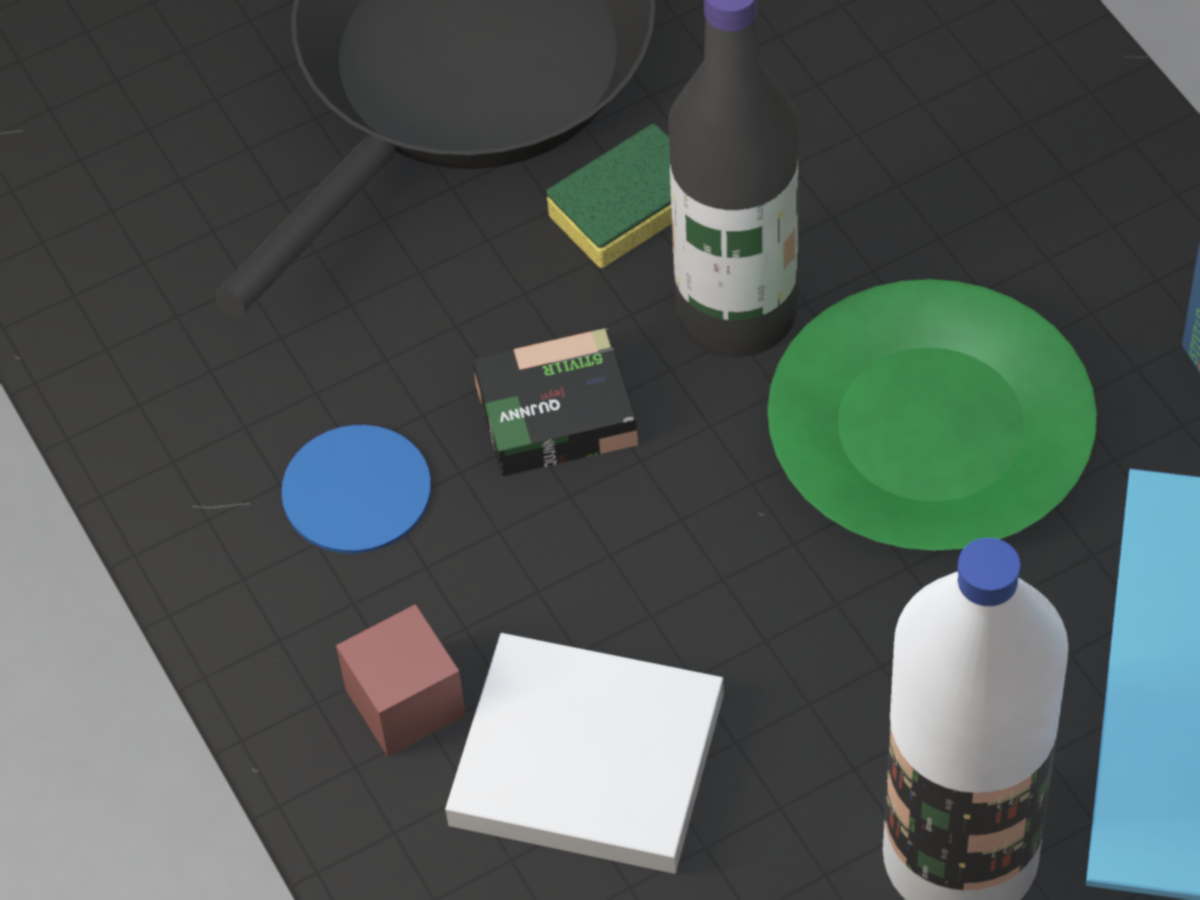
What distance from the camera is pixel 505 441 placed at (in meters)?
2.038

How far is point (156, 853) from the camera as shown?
9.163 feet

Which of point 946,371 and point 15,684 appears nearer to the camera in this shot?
point 946,371

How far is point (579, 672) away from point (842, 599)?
0.550 feet

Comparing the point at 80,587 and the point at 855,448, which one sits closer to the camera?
the point at 855,448

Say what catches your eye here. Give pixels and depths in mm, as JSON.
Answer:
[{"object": "coaster", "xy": [356, 489], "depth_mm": 2055}, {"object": "box", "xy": [586, 753], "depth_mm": 1926}]

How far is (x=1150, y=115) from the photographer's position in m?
2.194

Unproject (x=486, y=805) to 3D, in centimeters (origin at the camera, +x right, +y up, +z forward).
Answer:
(-6.5, -20.2, 191.1)

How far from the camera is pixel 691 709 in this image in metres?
1.939

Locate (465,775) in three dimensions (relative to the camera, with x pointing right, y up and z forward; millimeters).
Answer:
(-77, -186, 1922)

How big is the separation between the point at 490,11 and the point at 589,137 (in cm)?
12.7

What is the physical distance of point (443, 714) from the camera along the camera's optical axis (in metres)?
1.954

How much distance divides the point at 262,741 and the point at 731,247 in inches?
15.88

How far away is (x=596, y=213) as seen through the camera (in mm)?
2136

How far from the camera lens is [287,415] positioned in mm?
2093

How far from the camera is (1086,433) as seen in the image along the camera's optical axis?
6.689 feet

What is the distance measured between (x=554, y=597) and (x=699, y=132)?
29.3 centimetres

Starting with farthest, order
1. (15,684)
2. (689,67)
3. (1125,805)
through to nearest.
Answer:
(15,684)
(689,67)
(1125,805)
